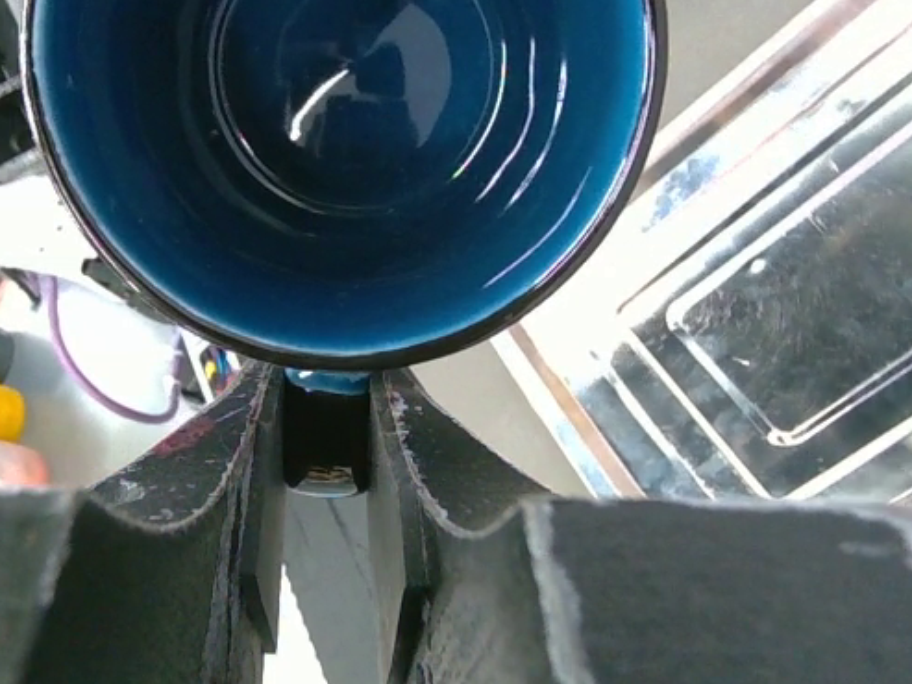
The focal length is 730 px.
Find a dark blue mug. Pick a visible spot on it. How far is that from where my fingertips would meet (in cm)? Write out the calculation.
Where the fingertips would meet: at (331, 352), depth: about 14.9 cm
Dark blue mug: at (343, 43), depth: about 14.5 cm
Forward = object depth - fingertip depth = 14.5 - 14.9 = -0.4 cm
Right of the fingertips: about 0.2 cm
Down from the fingertips: about -6.2 cm
Distance = sqrt(forward^2 + right^2 + down^2) = sqrt((-0.4)^2 + 0.2^2 + (-6.2)^2) = 6.2 cm
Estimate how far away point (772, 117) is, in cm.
40.0
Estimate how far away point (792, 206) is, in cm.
37.8
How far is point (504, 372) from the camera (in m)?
0.44
